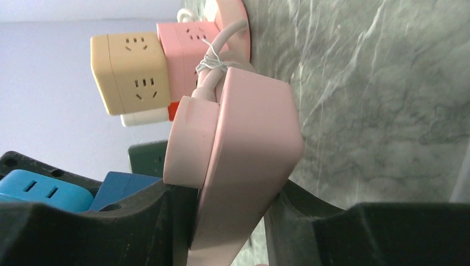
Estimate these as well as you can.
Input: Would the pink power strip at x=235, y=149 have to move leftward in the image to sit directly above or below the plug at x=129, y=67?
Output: yes
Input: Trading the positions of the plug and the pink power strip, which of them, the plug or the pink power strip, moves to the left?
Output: the pink power strip
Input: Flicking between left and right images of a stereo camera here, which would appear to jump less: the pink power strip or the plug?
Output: the plug
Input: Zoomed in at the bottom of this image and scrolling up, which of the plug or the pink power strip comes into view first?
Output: the pink power strip
